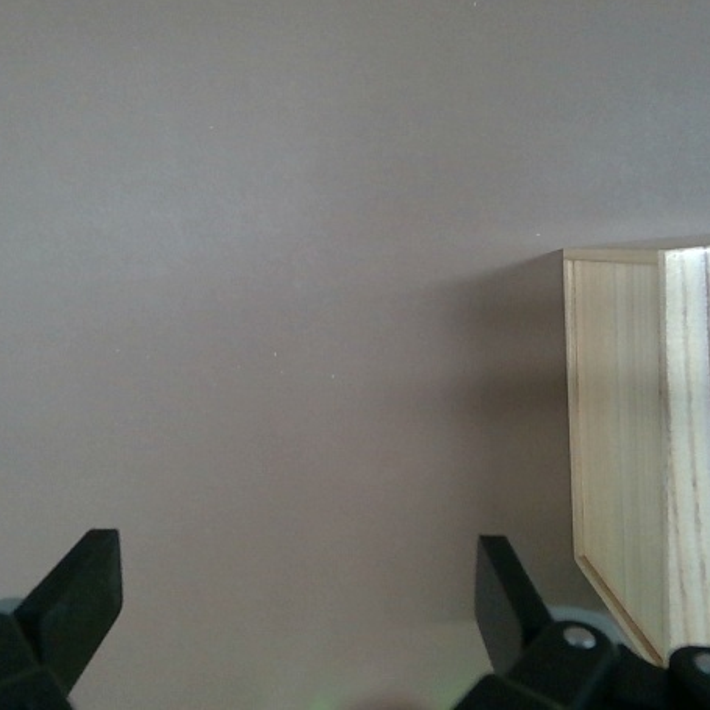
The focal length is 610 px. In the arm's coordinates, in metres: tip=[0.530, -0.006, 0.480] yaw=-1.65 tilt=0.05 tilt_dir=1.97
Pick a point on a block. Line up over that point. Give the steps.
Block: at (701, 342)
Where the gripper would land: (347, 349)
Offset right in the picture ≈ 0.257 m
Offset up in the picture ≈ 0.027 m
Picture right, in the arm's axes = (cos(yaw), sin(yaw)) = (cos(-1.65), sin(-1.65)) = (-0.079, -0.997)
Picture up, in the arm's axes = (-sin(yaw), cos(yaw)) = (0.997, -0.079)
Move = offset right × picture right + offset up × picture up = 0.257 × (-0.079, -0.997) + 0.027 × (0.997, -0.079) = (0.007, -0.258) m
Goal = tip + move = (0.530, -0.006) + (0.007, -0.258) = (0.537, -0.264) m
Length of the move = √(0.007² + (-0.258)²) = 0.258 m
Lined up already (within 0.02 m)? 0.258 ≥ 0.02, so no
